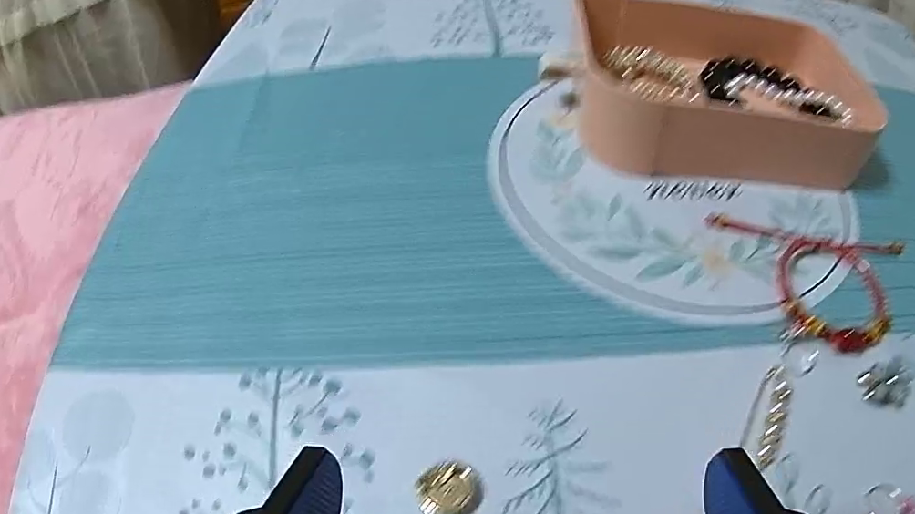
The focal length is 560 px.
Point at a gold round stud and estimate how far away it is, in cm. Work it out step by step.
Location: (449, 490)
Edges: (417, 501), (481, 480)
Size in pixels = √((481 − 417)² + (501 − 480)²) = 67 px
Real size ≈ 2.4 cm
Depth = focal length × real size ÷ size in pixels = 560 × 2.4 ÷ 67 = 20.1 cm
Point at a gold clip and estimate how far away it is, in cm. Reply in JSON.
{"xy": [773, 417], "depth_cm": 20.1}
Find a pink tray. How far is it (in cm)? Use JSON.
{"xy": [712, 149], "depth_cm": 26.1}
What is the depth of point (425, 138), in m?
0.295
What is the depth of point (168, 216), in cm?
26.3
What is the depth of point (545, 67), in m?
0.289
